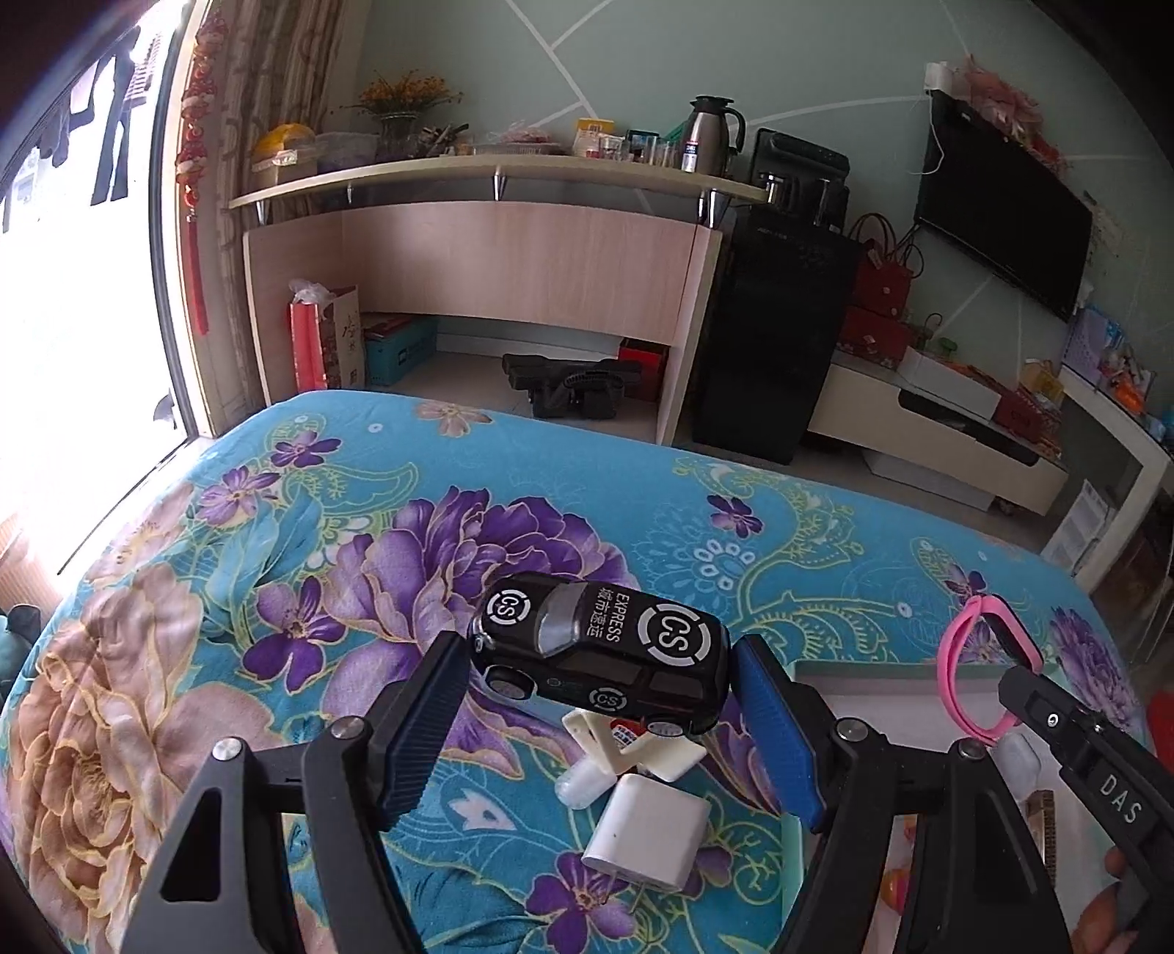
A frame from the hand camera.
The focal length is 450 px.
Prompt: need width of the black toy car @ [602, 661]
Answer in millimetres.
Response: Around 33 millimetres across.

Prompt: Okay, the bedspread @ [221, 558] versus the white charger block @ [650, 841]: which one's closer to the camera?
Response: The white charger block, it seems.

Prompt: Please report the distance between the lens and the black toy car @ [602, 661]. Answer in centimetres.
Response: I'd estimate 10.4 centimetres.

